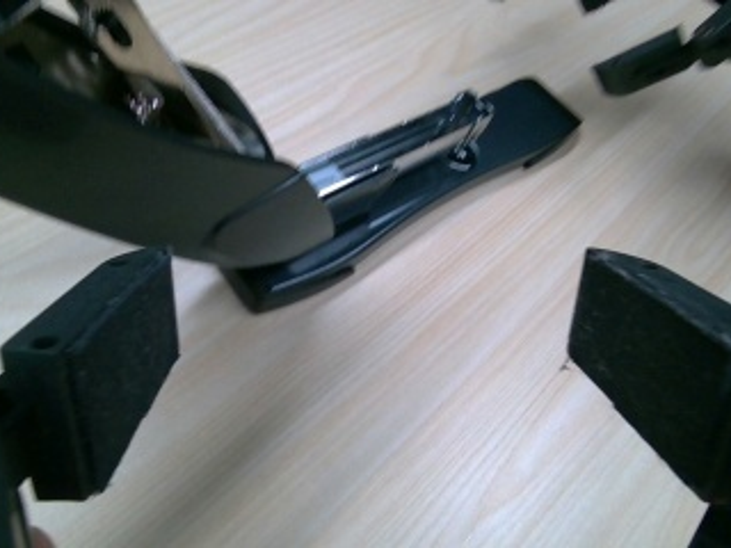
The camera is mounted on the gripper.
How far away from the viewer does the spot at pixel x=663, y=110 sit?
14.0 inches
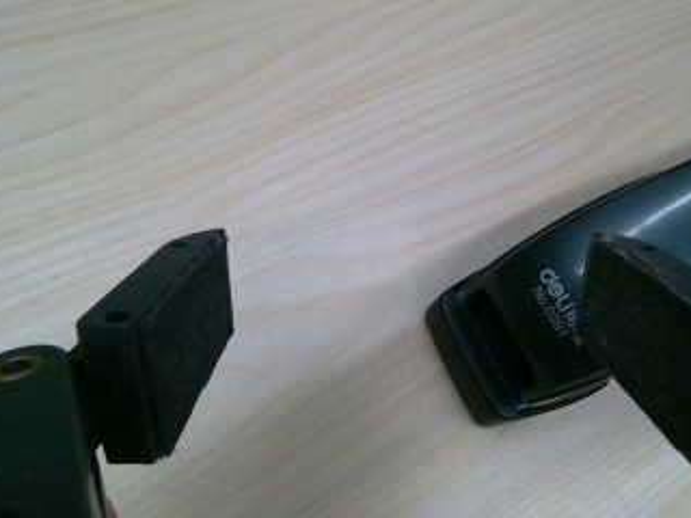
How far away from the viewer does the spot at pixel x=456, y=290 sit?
6.1 inches
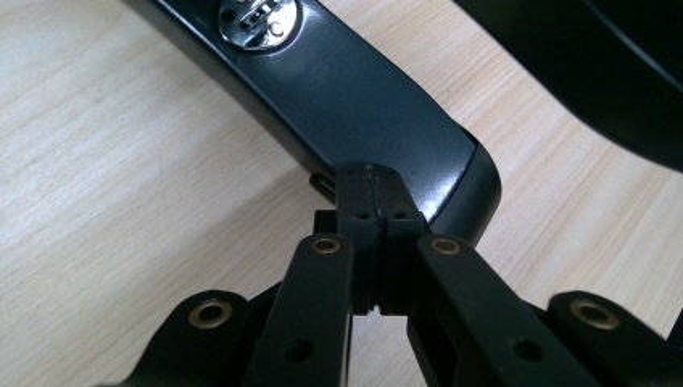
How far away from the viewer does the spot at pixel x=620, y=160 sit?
6.7 inches
